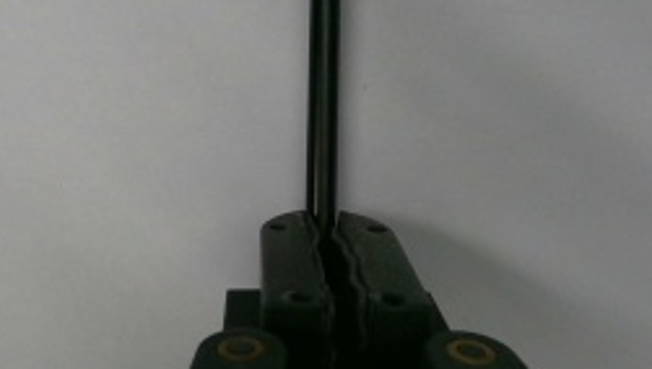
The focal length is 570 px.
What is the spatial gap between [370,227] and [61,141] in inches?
2.58

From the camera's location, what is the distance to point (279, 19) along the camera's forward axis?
113 millimetres

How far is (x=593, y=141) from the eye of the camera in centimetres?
11.0

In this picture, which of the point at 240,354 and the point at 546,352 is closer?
the point at 240,354

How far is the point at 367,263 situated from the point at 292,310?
0.046 feet

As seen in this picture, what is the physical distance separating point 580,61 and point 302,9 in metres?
0.053

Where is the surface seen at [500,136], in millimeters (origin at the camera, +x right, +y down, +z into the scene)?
(32, -9, 110)

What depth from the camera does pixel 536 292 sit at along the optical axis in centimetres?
10.8

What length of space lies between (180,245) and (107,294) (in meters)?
0.018

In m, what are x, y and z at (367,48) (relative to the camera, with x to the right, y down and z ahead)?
(0.008, -0.026, 0.112)

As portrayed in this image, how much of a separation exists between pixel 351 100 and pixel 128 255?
54 mm

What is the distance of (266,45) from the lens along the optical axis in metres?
0.113

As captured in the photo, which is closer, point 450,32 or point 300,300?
point 300,300

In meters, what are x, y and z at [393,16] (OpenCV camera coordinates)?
(0.013, -0.032, 0.113)

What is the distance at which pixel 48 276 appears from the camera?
110mm

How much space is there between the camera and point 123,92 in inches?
4.44

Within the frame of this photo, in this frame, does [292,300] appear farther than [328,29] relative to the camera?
No

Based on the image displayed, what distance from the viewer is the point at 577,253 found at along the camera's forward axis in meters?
0.108

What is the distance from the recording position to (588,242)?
108 mm

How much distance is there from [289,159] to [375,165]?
16 mm

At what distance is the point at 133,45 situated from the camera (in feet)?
0.372
